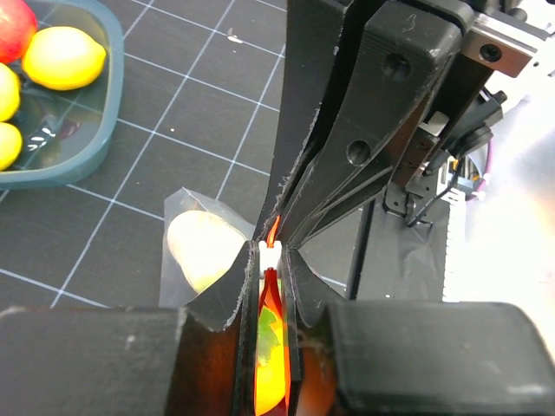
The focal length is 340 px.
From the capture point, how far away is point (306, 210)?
0.449 feet

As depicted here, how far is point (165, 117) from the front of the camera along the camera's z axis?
0.446 metres

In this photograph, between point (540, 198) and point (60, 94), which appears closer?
point (60, 94)

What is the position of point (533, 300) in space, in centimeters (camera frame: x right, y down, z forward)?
(33.0, 11.7, 43.5)

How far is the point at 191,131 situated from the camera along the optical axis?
17.52 inches

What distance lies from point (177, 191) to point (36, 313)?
0.387 m

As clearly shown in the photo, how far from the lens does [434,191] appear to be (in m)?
0.462

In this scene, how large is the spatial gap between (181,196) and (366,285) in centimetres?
24.2

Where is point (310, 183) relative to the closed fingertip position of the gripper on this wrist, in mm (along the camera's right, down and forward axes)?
(16, -28, -18)

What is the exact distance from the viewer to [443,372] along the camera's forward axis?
3.0 cm

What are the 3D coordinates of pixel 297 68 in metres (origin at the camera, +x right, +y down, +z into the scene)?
(0.006, -0.046, 0.112)

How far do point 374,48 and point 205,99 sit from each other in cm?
41.4

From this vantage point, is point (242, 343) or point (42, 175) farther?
point (42, 175)

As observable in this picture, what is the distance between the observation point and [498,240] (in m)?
0.462

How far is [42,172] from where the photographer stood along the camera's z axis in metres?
0.312

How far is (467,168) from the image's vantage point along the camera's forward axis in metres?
0.492

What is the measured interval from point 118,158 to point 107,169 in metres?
0.019

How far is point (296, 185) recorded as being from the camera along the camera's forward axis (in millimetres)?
138

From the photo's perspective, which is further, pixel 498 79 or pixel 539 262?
pixel 539 262

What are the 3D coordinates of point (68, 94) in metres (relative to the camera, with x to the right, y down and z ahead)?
(-0.269, -0.149, 0.433)

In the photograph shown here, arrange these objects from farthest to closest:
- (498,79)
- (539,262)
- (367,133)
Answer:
(539,262) > (498,79) > (367,133)

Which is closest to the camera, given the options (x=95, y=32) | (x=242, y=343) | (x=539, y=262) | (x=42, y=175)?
(x=242, y=343)

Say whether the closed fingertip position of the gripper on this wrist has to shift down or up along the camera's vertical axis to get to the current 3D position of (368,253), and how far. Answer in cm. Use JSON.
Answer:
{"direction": "down", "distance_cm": 3.5}

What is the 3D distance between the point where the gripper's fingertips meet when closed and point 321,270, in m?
0.264

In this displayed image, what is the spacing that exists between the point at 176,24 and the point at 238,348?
0.563 metres

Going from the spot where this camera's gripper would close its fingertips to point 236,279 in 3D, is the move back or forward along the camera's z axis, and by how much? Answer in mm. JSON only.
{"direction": "back", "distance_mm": 48}

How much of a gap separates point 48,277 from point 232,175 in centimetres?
22.7
